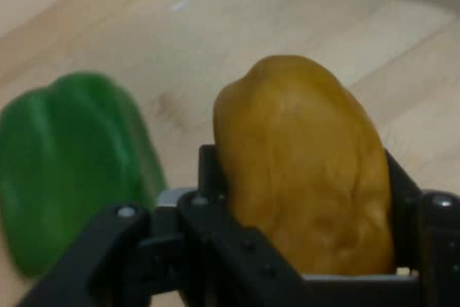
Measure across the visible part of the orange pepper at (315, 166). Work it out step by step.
Physical size ≈ 3.9 cm
Edges: (225, 175), (386, 159)
Size in the image = sqrt((386 - 225)^2 + (175 - 159)^2) = 162 px
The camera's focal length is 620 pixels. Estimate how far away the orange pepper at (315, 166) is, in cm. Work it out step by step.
Distance from the camera = focal length * physical size / size in the image = 620 * 3.9 / 162 = 14.9 cm
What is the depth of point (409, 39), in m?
0.310
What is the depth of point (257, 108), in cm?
15.5
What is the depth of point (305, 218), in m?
0.141
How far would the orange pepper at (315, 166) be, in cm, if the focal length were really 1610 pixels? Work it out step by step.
Distance from the camera = focal length * physical size / size in the image = 1610 * 3.9 / 162 = 38.8 cm
